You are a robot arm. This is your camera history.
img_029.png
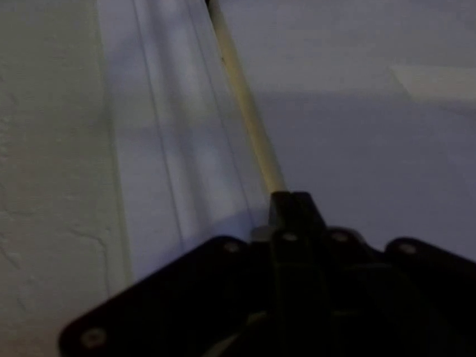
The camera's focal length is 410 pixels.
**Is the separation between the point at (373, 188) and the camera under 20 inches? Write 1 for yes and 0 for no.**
1

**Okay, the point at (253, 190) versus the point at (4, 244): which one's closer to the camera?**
The point at (4, 244).

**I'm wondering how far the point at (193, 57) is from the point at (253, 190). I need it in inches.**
3.4 inches.

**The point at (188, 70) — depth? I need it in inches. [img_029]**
8.5 inches.

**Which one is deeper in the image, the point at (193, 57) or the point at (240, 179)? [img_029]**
The point at (193, 57).

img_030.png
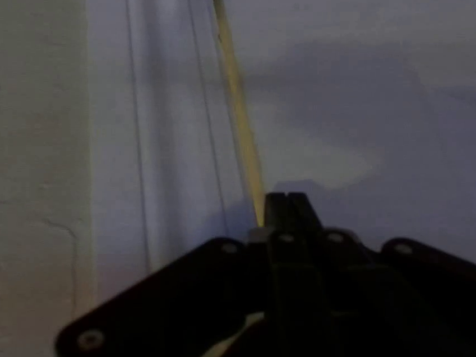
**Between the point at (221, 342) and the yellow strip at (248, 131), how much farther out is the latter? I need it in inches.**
3.3 inches.

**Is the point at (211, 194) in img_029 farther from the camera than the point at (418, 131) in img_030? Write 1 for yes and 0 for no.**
0

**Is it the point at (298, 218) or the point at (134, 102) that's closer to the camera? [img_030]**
The point at (298, 218).

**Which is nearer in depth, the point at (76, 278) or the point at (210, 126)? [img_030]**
The point at (76, 278).

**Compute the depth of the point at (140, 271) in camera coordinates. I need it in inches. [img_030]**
6.1 inches.

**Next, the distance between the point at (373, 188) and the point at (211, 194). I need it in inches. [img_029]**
3.2 inches.

